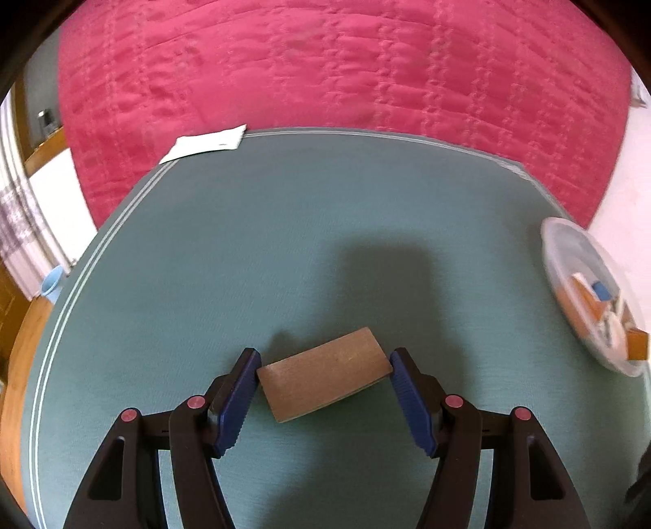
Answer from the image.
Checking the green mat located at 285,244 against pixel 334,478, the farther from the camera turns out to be the green mat located at 285,244.
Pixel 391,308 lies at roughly 17 cm from the camera.
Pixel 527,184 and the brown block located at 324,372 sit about 52 cm from each other.
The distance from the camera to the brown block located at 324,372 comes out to 11 cm.
